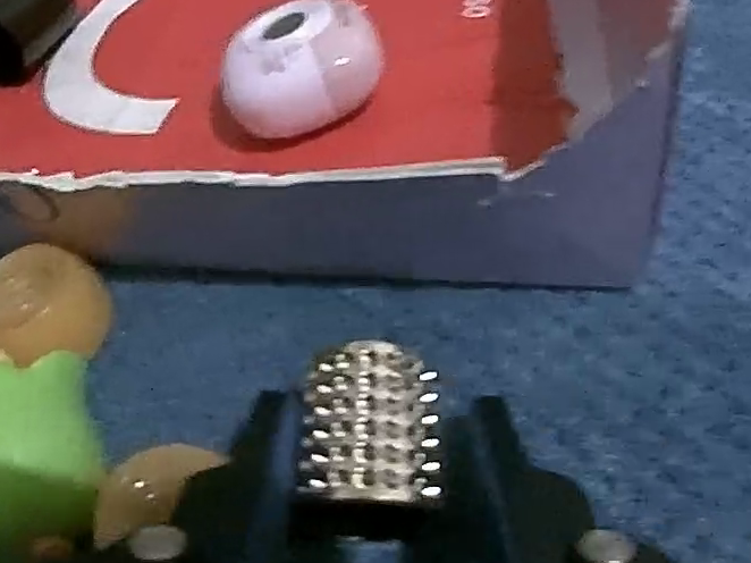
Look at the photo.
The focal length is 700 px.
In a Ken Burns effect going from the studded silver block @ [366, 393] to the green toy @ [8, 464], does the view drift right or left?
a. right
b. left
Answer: b.
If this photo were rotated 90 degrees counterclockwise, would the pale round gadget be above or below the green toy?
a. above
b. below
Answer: a.
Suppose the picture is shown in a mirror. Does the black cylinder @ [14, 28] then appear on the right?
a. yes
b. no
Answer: a.
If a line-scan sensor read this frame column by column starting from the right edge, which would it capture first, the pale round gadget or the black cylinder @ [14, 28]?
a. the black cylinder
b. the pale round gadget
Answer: b.
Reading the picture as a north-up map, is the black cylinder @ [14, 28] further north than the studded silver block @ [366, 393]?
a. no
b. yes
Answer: b.
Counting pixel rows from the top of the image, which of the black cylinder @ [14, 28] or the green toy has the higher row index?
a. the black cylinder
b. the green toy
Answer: b.
